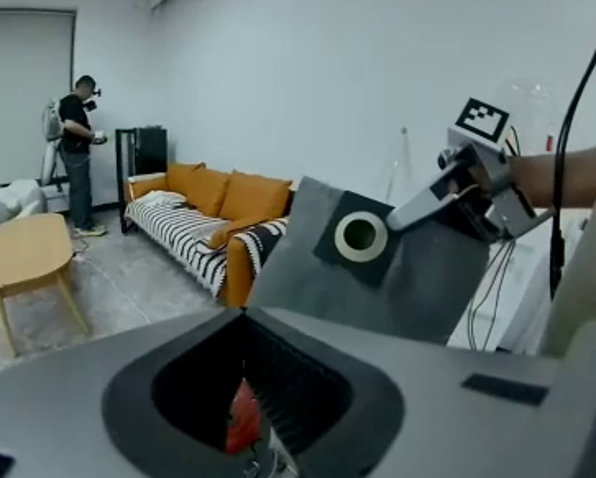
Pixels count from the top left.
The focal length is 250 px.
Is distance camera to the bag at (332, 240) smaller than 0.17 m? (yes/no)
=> no
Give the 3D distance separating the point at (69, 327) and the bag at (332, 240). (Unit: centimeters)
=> Straight line: 156.0 cm.
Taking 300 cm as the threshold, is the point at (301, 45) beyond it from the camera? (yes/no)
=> no
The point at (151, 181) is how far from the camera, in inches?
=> I'd say 78.5 in.
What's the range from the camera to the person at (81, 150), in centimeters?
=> Around 169.8 cm.
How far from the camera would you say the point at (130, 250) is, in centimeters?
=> Approximately 186.8 cm.
